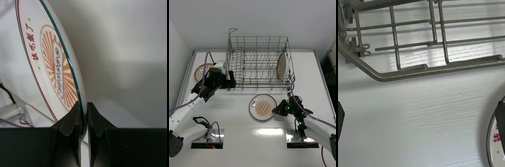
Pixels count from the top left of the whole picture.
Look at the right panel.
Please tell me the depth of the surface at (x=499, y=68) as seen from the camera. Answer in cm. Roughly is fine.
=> 37 centimeters
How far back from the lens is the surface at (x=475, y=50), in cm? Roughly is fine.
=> 36 centimeters
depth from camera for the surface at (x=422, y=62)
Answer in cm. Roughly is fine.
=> 35 centimeters
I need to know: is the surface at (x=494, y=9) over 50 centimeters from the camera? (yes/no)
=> no
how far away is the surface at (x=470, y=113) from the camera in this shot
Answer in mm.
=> 363 millimeters
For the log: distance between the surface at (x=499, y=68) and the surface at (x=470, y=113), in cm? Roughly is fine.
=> 8 centimeters
